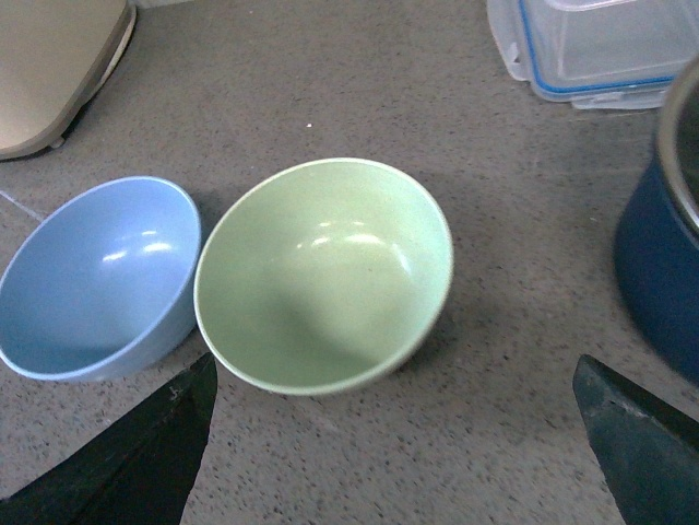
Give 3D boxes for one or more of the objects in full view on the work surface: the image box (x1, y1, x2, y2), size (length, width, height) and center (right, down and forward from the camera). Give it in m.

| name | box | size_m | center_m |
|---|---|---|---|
| green bowl | [194, 159, 453, 395] | [0.130, 0.129, 0.056] | [-0.009, 0.012, 0.243] |

